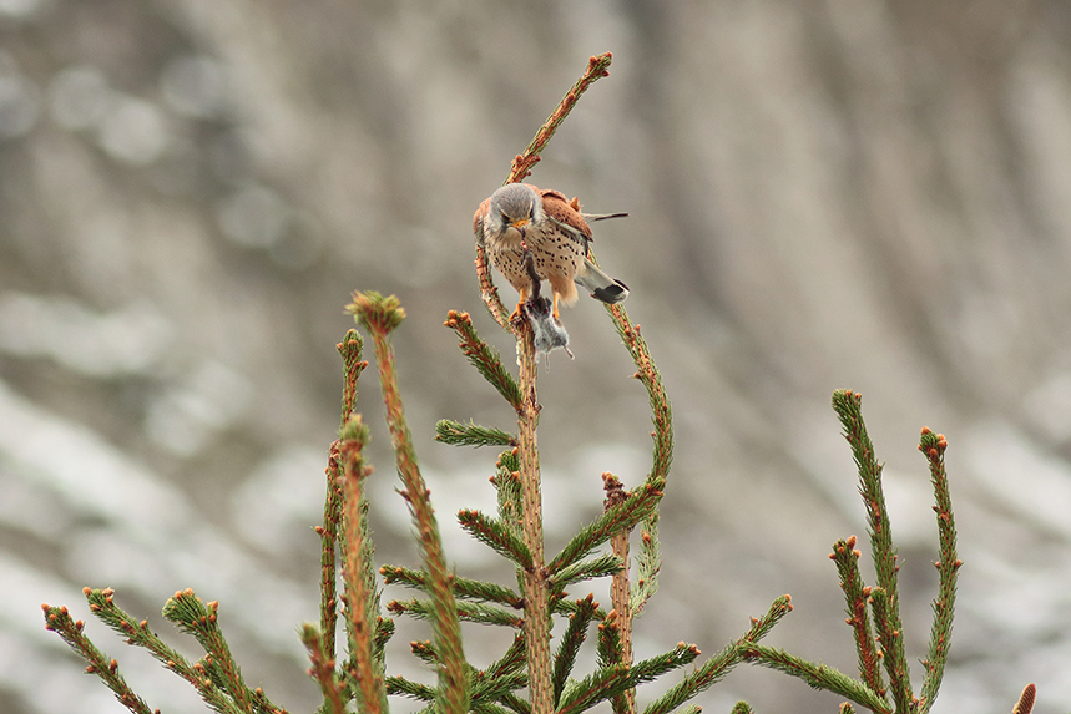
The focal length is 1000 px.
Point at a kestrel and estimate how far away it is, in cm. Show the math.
Position in the image: (544, 243)
Opposite edges: (486, 198), (619, 302)
Size in the image = √((619 - 486)² + (302 - 198)²) = 169 px
Real size ≈ 22.0 cm
Distance from the camera = focal length × real size / size in the image = 1000 × 22.0 / 169 = 130.2 cm
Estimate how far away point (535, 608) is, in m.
0.96
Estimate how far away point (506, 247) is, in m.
1.24
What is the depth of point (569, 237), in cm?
134.4
